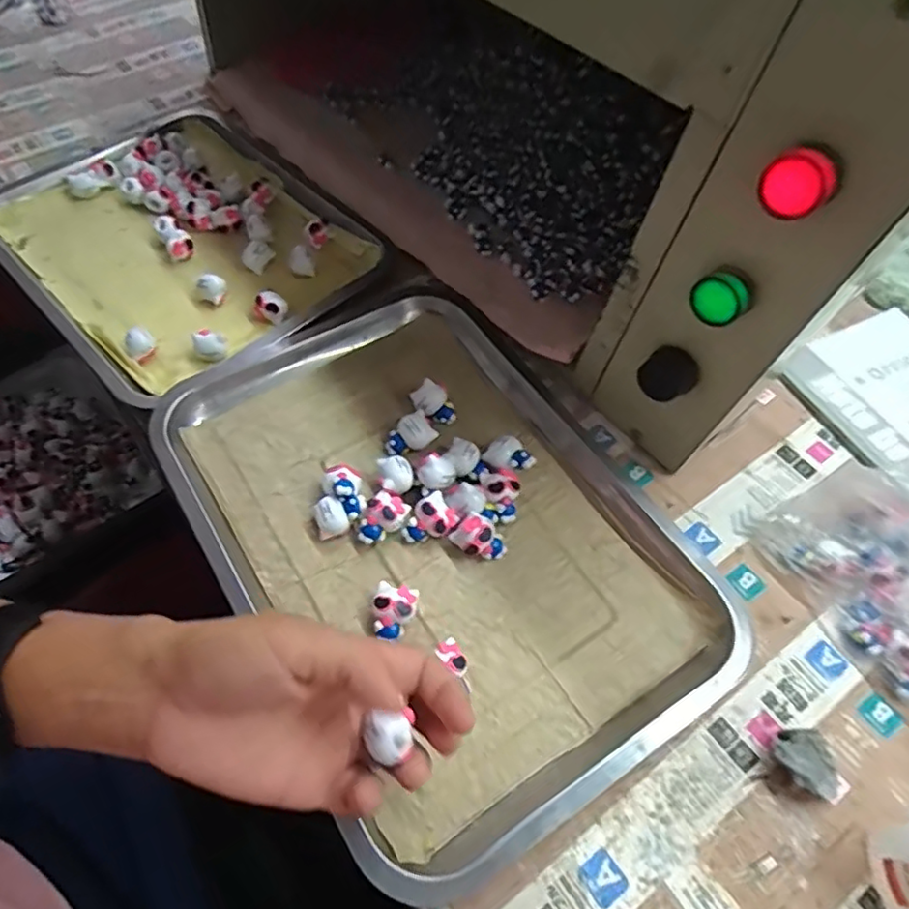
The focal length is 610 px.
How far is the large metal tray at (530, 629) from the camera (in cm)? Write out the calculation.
Edge pixels: (329, 328), (573, 819)
True size: about 35.4 cm
Size in the image = sqrt((573 - 329)^2 + (819 - 328)^2) = 548 px
Distance from the camera = focal length * true size / size in the image = 610 * 35.4 / 548 = 39.4 cm
